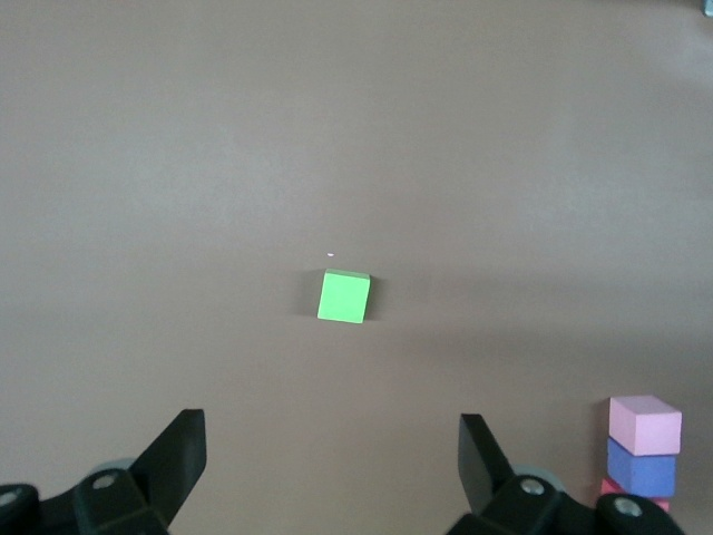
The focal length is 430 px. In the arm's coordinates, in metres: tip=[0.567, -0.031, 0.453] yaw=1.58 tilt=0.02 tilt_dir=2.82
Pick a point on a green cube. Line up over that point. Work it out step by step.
Green cube: pixel (345, 289)
Spot straight below the gripper: (350, 299)
Gap right in the picture: about -0.007 m
Gap up in the picture: about 0.013 m
Picture right, in the arm's axes = (cos(yaw), sin(yaw)) = (cos(1.58), sin(1.58)) = (-0.009, 1.000)
Picture up, in the arm's axes = (-sin(yaw), cos(yaw)) = (-1.000, -0.009)
Move = gap right * picture right + gap up * picture up = -0.007 * (-0.009, 1.000) + 0.013 * (-1.000, -0.009) = (-0.013, -0.007) m
Target = tip + move = (0.567, -0.031) + (-0.013, -0.007) = (0.554, -0.038) m
Distance to move = sqrt((-0.013)^2 + (-0.007)^2) = 0.015 m
Lined up before the move (within 0.02 m)? 0.015 < 0.02, so yes
